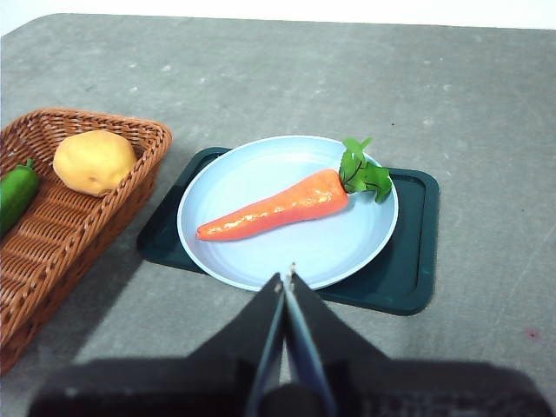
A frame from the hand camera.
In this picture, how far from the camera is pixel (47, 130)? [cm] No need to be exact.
It's about 45 centimetres away.
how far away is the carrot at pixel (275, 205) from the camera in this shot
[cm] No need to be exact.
Its depth is about 35 centimetres.
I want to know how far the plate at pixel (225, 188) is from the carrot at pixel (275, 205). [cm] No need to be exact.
I'd say 8 centimetres.
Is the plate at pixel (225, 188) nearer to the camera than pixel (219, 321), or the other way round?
Pixel (219, 321), by the look of it.
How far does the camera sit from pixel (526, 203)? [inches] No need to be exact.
Close to 15 inches.
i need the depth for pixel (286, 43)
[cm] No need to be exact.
Looks like 66 centimetres.
